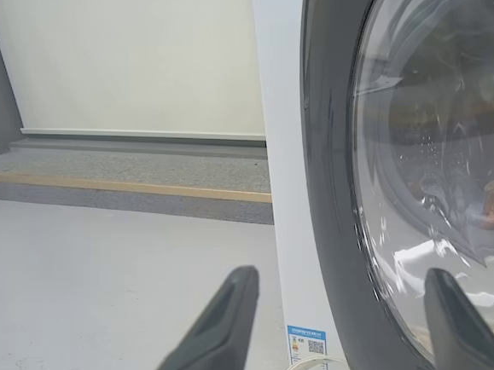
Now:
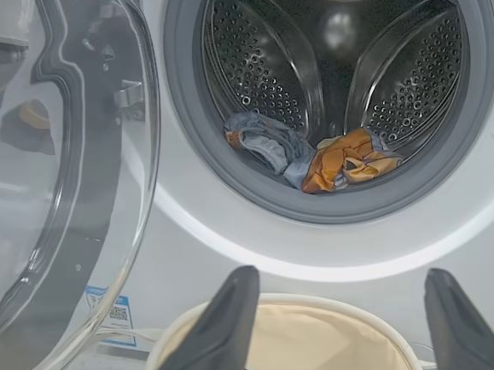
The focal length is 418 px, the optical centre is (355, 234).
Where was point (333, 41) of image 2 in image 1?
[487, 96]
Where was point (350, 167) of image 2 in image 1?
out of view
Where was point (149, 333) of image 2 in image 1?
[345, 366]
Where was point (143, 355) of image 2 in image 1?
out of view
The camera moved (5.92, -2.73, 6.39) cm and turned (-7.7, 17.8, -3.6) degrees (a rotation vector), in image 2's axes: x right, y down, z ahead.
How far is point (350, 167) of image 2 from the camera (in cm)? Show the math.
Same point in image 1: out of view, so can't triangulate
Depth ≈ 54.1 cm
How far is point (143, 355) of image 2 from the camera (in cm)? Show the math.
Same point in image 1: out of view, so can't triangulate
Depth ≈ 62.9 cm
